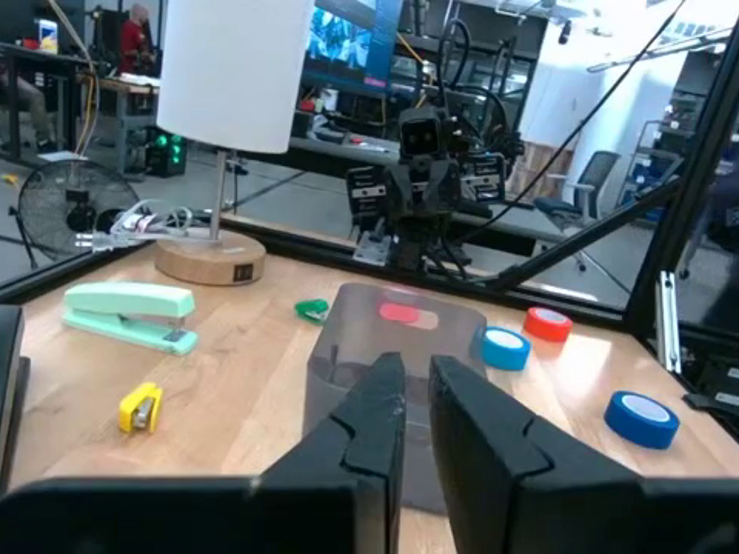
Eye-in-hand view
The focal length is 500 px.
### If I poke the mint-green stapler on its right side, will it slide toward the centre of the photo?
No.

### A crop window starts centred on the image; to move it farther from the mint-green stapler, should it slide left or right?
Right.

